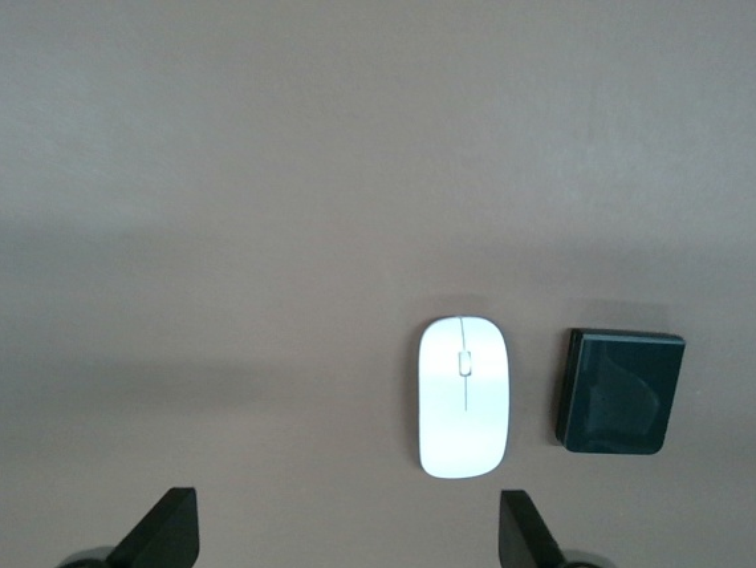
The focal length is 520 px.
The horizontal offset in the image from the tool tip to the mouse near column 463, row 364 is 6.1 centimeters to the right.
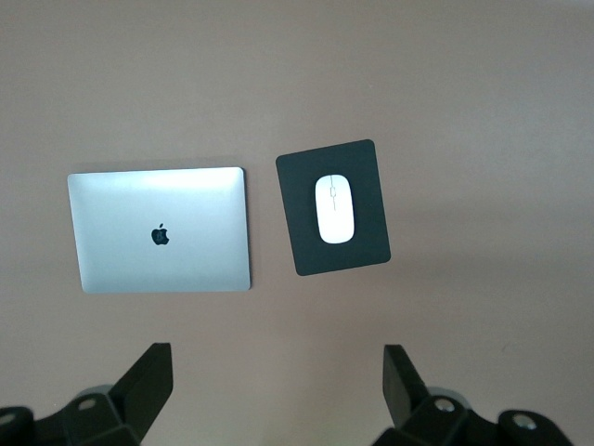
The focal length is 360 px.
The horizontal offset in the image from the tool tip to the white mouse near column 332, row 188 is 6.2 centimeters to the right.
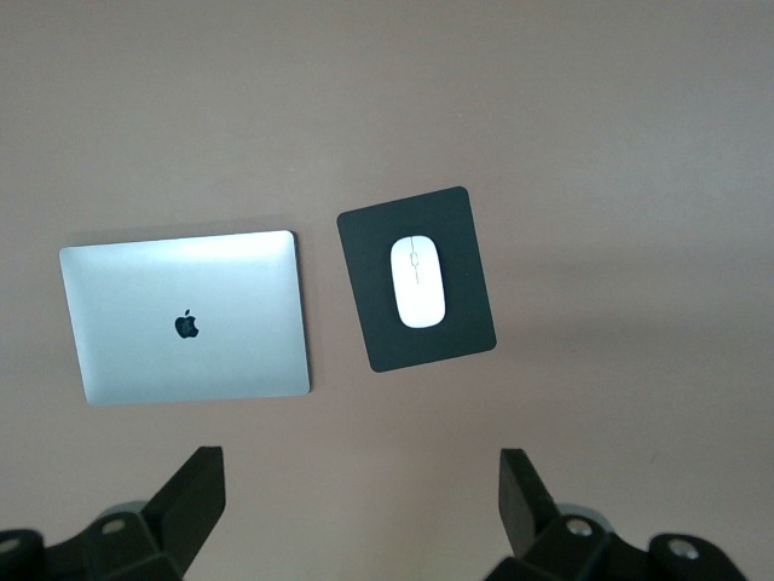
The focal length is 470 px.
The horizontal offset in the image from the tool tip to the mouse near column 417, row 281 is 4.2 centimeters to the right.
